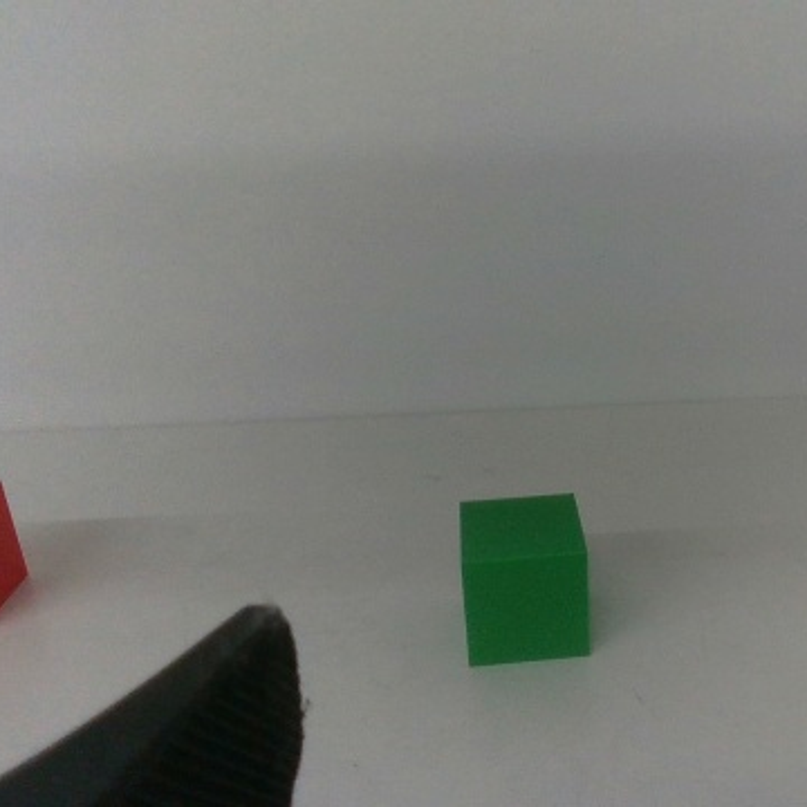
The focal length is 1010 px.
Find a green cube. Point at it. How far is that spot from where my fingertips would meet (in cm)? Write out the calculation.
Where the fingertips would meet: at (603, 682), depth ≈ 11.9 cm
Green cube: at (523, 541), depth ≈ 40.3 cm
Ahead = object depth - fingertip depth = 40.3 - 11.9 = 28.4 cm
Right of the fingertips ≈ -1.4 cm
Down from the fingertips ≈ 2.1 cm
Total distance = √(ahead² + right² + down²) = √(28.4² + (-1.4)² + 2.1²) = 28.5 cm
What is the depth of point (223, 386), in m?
0.65
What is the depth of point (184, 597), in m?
0.47
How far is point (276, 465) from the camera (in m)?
0.59
